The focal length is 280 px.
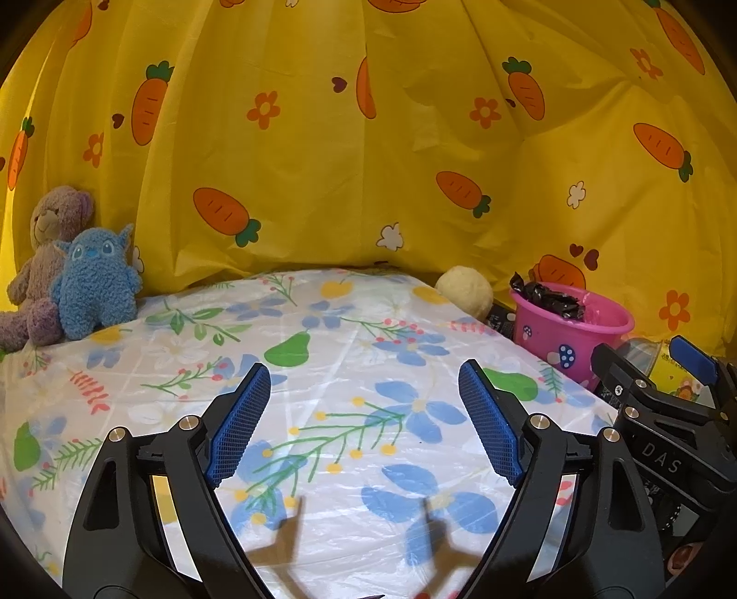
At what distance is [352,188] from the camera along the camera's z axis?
0.494 m

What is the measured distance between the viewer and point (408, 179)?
586mm

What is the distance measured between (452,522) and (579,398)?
243 millimetres

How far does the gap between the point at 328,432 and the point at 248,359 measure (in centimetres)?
16.0

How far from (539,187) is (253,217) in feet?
2.276

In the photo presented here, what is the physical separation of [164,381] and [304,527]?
0.242 metres

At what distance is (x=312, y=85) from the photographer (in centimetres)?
39.5

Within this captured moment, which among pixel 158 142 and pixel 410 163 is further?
pixel 410 163

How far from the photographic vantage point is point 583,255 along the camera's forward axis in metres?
0.507

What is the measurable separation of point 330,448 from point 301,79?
56.2 cm

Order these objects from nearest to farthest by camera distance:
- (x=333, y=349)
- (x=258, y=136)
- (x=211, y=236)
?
(x=333, y=349)
(x=258, y=136)
(x=211, y=236)

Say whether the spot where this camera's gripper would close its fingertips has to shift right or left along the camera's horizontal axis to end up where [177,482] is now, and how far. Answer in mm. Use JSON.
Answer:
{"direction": "left", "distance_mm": 47}

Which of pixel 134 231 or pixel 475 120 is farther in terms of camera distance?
pixel 475 120

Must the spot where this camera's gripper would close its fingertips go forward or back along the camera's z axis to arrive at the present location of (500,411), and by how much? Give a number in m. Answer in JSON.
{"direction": "back", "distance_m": 0.052}

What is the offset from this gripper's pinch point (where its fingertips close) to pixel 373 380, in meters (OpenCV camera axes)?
(0.010, 0.066, 0.184)

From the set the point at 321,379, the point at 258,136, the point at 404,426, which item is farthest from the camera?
the point at 258,136

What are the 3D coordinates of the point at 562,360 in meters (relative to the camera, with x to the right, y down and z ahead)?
(0.286, 0.096, 0.324)

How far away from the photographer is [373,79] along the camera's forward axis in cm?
45.1

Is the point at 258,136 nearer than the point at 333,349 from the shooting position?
No

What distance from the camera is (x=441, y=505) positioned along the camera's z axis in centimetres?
16.5

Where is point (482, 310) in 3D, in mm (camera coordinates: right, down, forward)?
(261, 37, 583)

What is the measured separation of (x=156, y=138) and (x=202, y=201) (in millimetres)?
175

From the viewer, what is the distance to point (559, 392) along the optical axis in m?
0.282

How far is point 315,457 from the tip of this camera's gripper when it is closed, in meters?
0.137

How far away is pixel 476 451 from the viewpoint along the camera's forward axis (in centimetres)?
21.5

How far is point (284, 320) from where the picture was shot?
439 mm

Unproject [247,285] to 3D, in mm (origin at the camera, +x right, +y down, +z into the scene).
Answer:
(-229, -16, 515)
